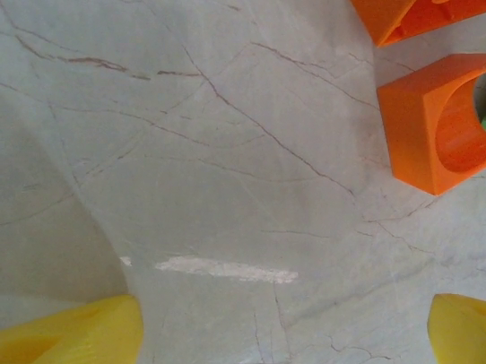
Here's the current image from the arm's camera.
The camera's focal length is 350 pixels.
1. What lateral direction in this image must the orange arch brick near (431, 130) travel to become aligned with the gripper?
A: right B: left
B: left
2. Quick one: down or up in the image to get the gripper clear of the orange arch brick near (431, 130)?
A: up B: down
B: down
